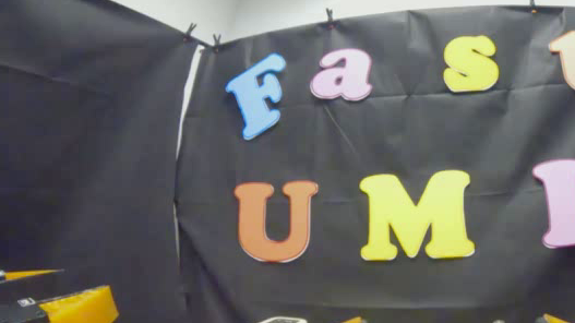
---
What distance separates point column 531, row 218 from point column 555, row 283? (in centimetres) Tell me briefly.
24.2 centimetres
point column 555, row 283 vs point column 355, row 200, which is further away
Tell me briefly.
Farther: point column 355, row 200
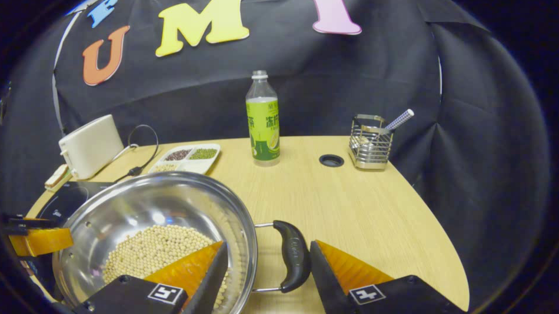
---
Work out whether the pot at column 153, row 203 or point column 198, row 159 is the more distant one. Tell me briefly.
The more distant is point column 198, row 159.
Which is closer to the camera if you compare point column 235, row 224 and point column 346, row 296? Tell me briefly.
Point column 346, row 296 is closer to the camera.
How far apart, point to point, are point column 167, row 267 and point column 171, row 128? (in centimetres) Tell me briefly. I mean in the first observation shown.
Straight line: 61.2 centimetres.
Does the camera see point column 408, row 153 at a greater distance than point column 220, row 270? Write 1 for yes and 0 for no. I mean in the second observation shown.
1
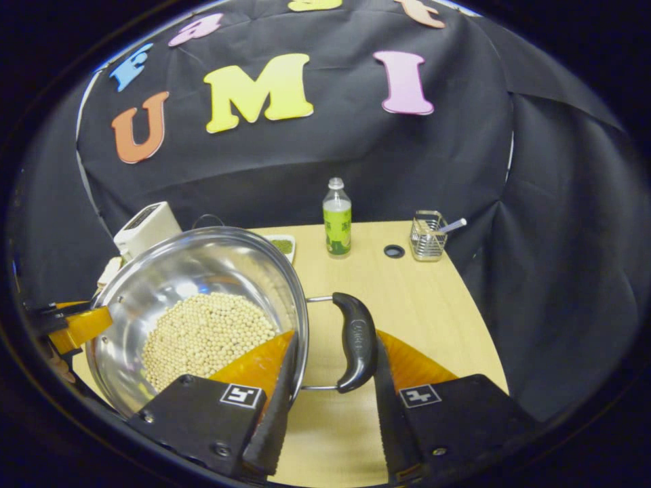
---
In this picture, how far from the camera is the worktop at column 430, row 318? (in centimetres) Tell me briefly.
Roughly 37.0 centimetres from the viewpoint.
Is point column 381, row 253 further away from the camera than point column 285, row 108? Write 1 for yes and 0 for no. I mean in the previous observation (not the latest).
0
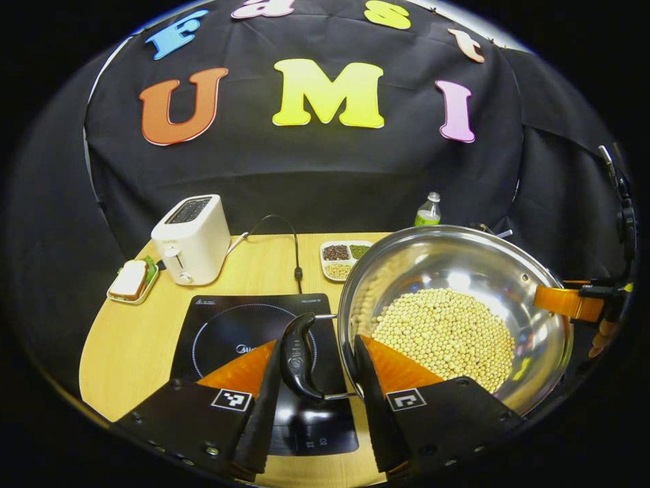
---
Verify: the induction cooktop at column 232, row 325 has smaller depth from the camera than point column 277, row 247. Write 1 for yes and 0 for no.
1
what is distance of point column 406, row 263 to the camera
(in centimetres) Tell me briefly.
I'd estimate 22.9 centimetres.
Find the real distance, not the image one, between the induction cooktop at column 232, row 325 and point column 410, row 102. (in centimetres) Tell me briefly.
I get 84.0 centimetres.
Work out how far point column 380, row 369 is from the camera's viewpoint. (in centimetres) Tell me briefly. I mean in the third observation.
Looks like 9.2 centimetres.
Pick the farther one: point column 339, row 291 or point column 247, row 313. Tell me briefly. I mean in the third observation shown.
point column 339, row 291
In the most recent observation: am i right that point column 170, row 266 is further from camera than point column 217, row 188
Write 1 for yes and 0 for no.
0
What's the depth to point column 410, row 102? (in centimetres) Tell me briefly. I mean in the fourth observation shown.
Point column 410, row 102 sits about 52.6 centimetres away.
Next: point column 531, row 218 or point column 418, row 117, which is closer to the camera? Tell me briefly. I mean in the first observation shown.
Point column 531, row 218.
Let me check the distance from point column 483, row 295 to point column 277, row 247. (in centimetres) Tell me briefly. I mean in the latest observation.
About 52.7 centimetres.
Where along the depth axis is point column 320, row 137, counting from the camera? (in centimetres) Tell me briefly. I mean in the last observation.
I'd say 58.2 centimetres.
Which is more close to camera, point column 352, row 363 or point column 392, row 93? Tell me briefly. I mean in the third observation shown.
Point column 352, row 363 is nearer.
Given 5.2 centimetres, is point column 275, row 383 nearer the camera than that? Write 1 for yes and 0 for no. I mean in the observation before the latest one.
0
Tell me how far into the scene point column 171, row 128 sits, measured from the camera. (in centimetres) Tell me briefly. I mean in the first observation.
The depth is 144.5 centimetres.
